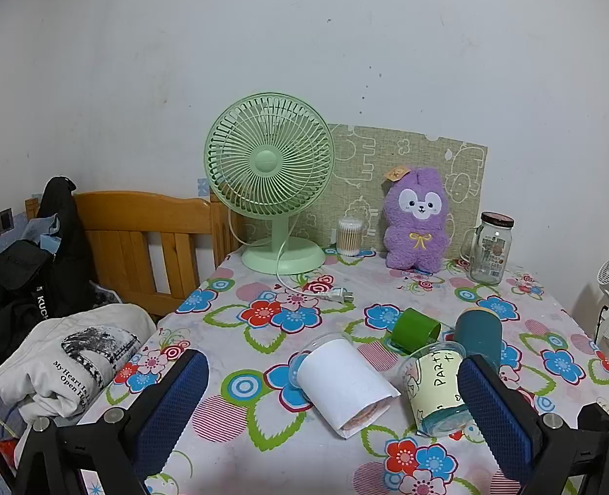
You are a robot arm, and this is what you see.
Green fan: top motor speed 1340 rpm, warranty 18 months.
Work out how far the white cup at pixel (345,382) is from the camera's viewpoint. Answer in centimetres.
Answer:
23.5
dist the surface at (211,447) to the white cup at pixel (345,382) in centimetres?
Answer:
14.0
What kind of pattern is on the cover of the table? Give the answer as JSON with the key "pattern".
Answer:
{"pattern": "colorful flowers with green leaves and circles on a white background"}
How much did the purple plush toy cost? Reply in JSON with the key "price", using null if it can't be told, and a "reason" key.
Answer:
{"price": null, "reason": "The photo does not show what the plush toy cost."}
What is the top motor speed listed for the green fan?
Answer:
1340 rpm
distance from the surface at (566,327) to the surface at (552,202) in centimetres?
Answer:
38.0
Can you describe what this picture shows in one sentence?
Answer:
A gripper reaches toward a table with a flowery cover that holds a green fan, a purple plush toy, a glass jar with a handle and several cups, with clothes piled by a wooden headboard on the left.
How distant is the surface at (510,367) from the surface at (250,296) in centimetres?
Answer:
41.1
